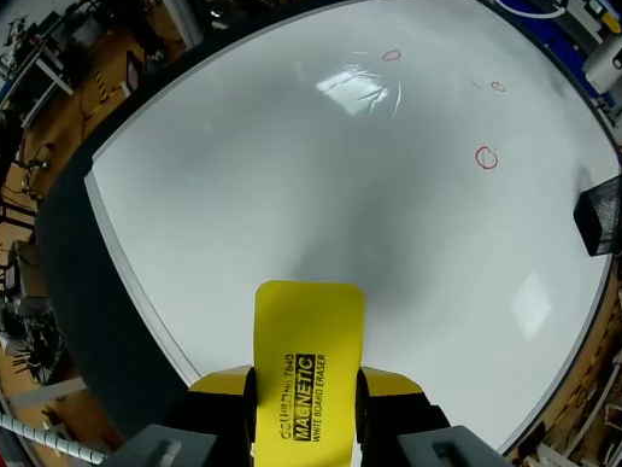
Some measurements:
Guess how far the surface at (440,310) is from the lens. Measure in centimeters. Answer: about 17.9 centimeters
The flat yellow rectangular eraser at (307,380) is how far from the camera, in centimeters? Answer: about 9.0 centimeters
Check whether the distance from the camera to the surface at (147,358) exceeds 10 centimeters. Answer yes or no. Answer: yes
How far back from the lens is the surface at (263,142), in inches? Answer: about 8.5 inches
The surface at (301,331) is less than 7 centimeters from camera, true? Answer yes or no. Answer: no
